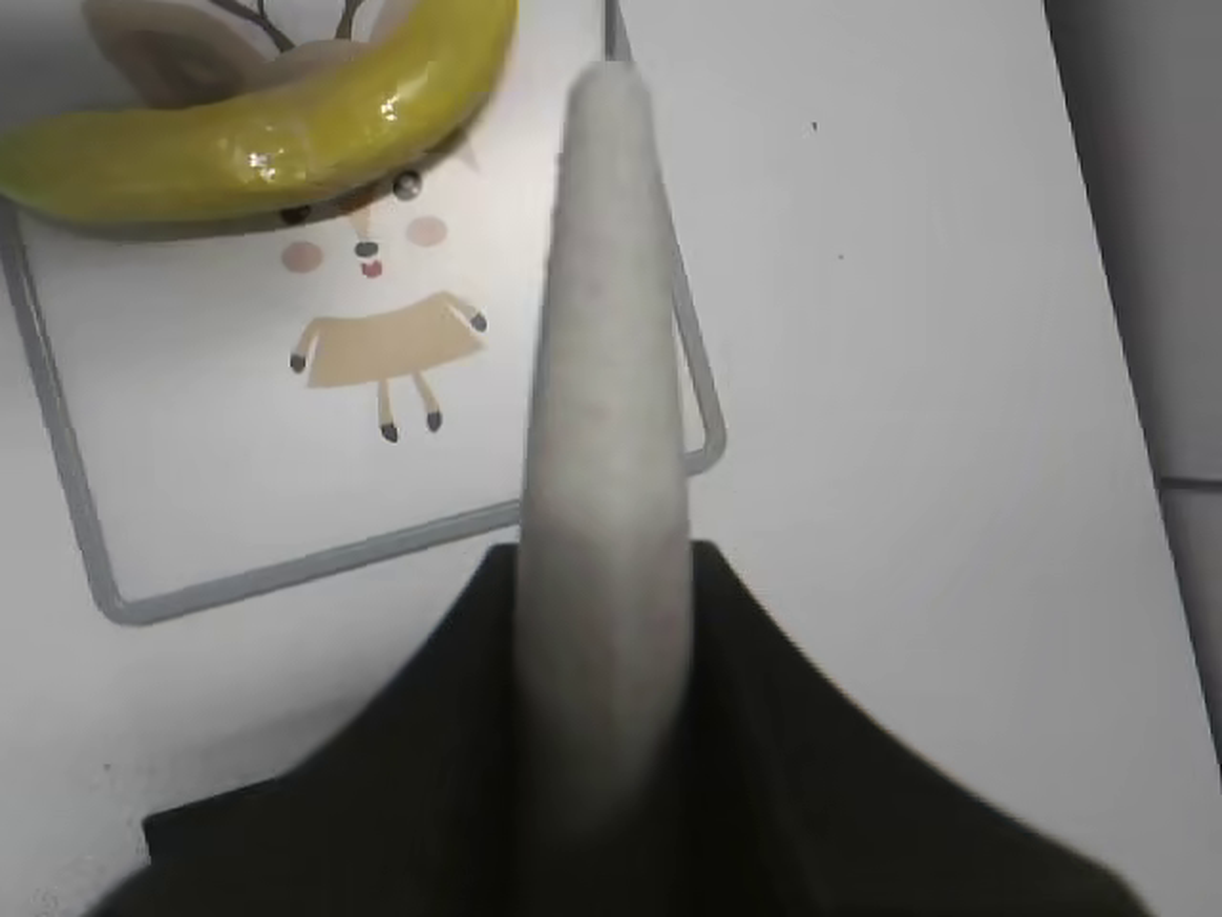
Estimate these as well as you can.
need width of the handle located at (608,440)
(Unit: cm)
Answer: 1.7 cm.
which one is more distant the handle located at (608,440) or the banana located at (270,125)
Answer: The banana.
